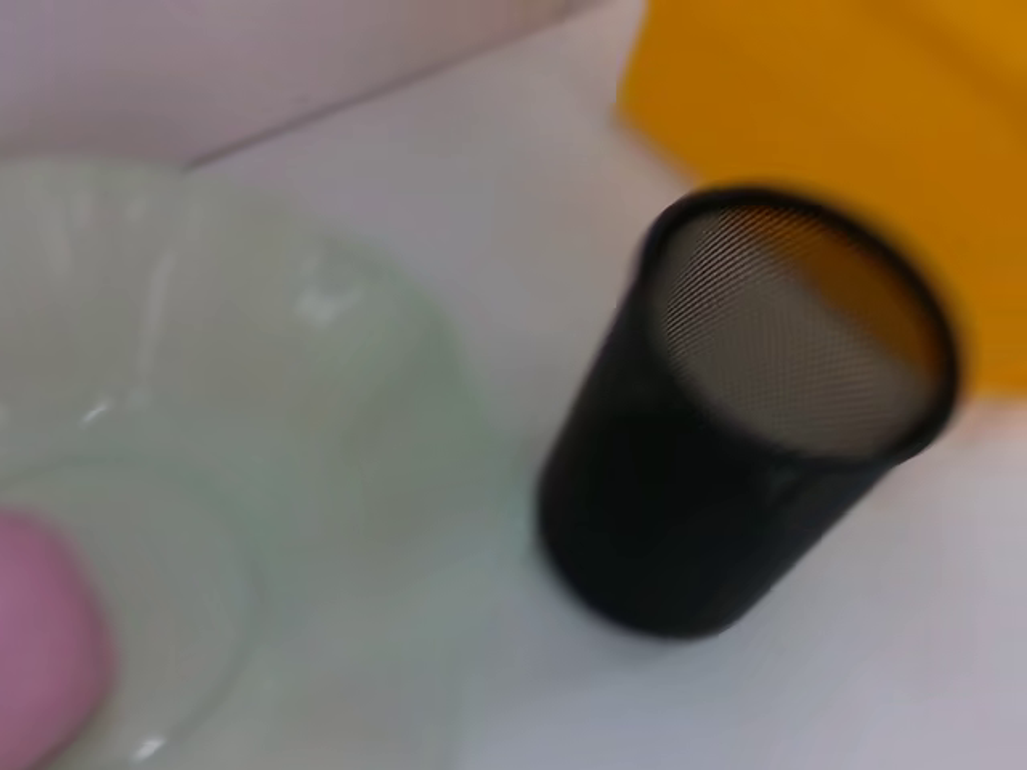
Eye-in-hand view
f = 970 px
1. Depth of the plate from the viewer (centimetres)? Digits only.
30.2
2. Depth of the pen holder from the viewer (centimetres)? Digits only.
21.0
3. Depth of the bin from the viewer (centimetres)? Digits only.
35.0
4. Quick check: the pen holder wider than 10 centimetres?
no
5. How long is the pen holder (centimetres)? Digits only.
12.9
